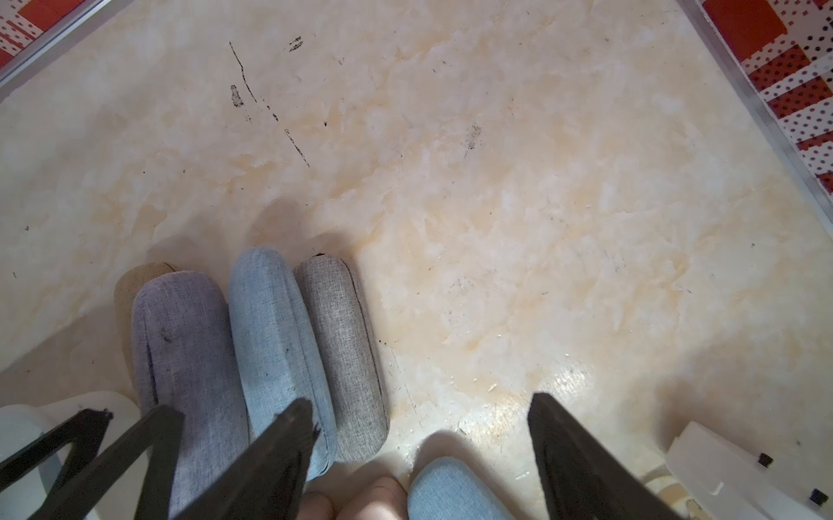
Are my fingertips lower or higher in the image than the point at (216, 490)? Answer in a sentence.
In the image, the fingertips appear higher than the point at (216, 490).
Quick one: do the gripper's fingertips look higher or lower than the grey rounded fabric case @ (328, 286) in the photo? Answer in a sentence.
In the photo, the gripper's fingertips appear lower than the grey rounded fabric case @ (328, 286).
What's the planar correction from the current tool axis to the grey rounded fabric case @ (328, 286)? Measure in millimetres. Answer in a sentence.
It's 76 millimeters left and 39 millimeters down in the gripper's frame.
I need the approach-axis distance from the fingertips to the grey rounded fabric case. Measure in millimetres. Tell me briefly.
Still 140 millimeters.
